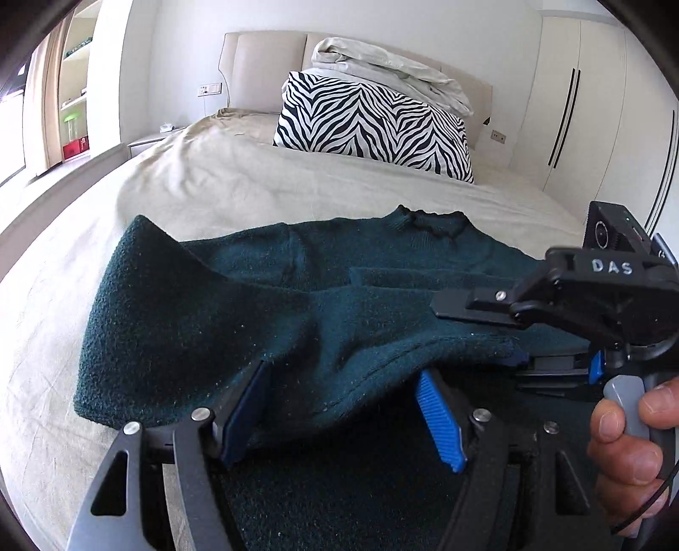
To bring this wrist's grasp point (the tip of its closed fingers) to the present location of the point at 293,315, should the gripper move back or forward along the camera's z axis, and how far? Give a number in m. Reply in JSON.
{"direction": "forward", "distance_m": 0.037}

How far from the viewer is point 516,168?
1720 millimetres

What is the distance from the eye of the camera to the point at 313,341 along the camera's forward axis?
153mm

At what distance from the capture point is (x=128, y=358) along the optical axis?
0.327 ft

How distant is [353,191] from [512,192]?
2.115ft

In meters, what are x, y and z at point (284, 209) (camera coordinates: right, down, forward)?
(-0.067, -0.104, 0.303)

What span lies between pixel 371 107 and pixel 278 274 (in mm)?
630

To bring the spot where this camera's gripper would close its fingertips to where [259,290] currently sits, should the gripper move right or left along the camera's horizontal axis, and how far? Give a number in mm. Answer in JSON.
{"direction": "left", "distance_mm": 55}

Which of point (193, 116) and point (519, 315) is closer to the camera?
point (519, 315)

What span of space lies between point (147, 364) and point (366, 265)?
189 millimetres

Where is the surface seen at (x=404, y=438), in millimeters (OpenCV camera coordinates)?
(36, 80, 125)

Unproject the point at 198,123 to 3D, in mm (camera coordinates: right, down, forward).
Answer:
(-592, -714, 800)

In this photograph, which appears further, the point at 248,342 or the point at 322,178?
the point at 322,178

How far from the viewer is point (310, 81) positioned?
537mm

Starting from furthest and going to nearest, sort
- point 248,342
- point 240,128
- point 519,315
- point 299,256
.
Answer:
point 240,128 > point 299,256 > point 248,342 > point 519,315

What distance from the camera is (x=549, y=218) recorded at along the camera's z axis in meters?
0.559

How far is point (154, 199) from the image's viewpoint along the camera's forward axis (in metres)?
0.281

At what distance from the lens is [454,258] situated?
27.6 cm

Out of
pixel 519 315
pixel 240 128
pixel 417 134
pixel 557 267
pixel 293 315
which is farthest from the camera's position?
pixel 240 128

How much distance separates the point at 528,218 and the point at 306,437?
0.666 metres

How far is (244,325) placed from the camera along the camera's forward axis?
151 mm

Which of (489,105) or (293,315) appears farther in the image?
(489,105)

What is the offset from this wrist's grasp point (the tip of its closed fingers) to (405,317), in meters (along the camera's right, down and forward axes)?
(0.043, -0.020, 0.032)

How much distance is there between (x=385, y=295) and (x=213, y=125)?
1.104 metres

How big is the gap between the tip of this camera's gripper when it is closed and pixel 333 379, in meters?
0.011

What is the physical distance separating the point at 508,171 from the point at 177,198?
4.977 ft

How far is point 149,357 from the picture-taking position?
0.108 meters
